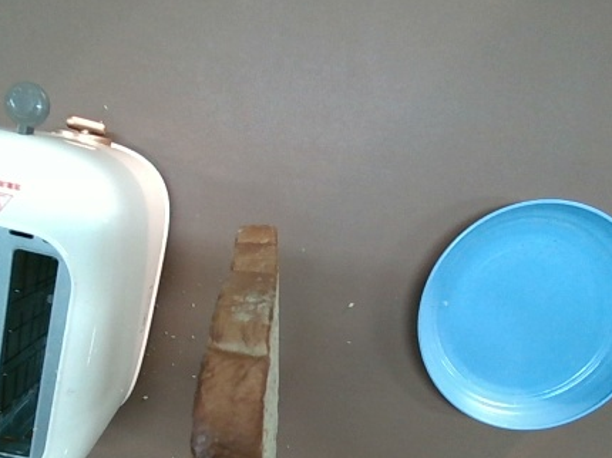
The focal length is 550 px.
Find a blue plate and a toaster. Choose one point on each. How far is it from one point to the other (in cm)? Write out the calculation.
Blue plate: at (538, 305), depth ~ 47.5 cm
Toaster: at (13, 286), depth ~ 31.4 cm
Offset in the image plane ~ 38.0 cm
Depth offset = 47.5 - 31.4 = 16.1 cm
Distance = sqrt(offset in the image plane**2 + depth offset**2) = sqrt(38.0**2 + 16.1**2) = 41.3 cm
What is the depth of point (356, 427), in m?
0.51
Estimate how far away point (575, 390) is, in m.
0.49
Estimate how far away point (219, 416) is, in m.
0.14
